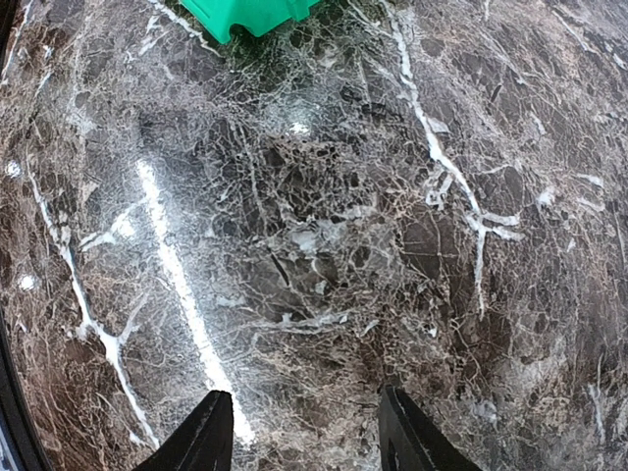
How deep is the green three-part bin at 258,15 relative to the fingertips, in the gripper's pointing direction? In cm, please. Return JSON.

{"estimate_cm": 15.0}

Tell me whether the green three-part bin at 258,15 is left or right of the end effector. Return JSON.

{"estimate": "left"}

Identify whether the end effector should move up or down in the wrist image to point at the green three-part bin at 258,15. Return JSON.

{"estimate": "up"}

